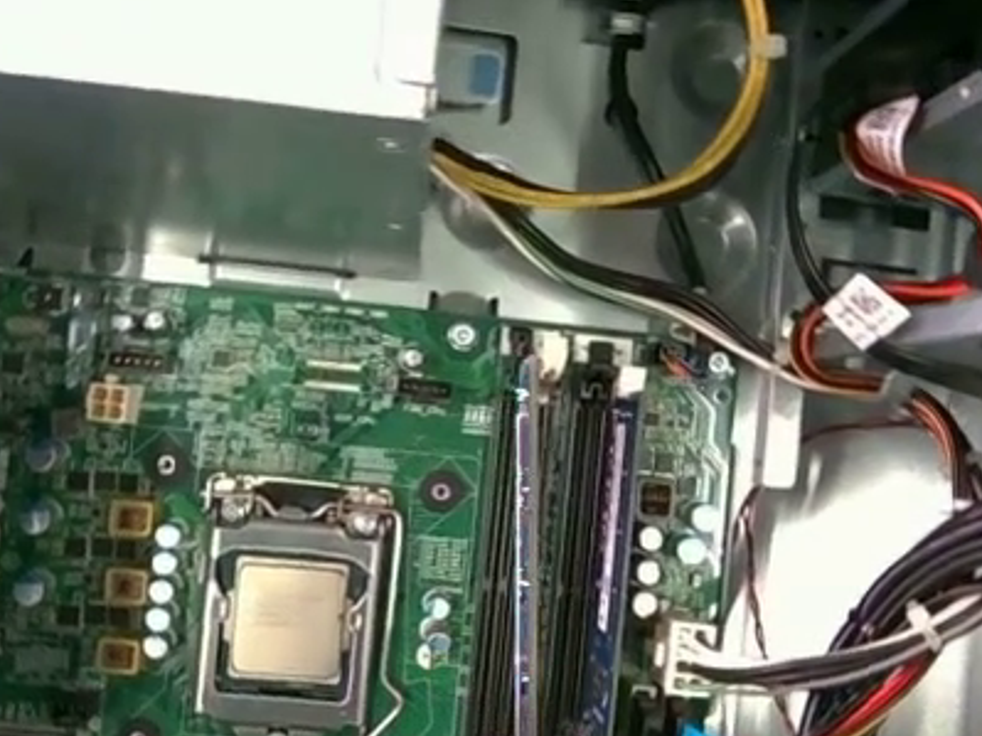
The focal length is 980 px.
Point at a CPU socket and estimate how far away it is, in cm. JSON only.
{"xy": [303, 555], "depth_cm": 26.4}
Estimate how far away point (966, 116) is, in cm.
21.3
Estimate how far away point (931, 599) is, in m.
0.227
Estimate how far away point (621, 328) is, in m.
0.283
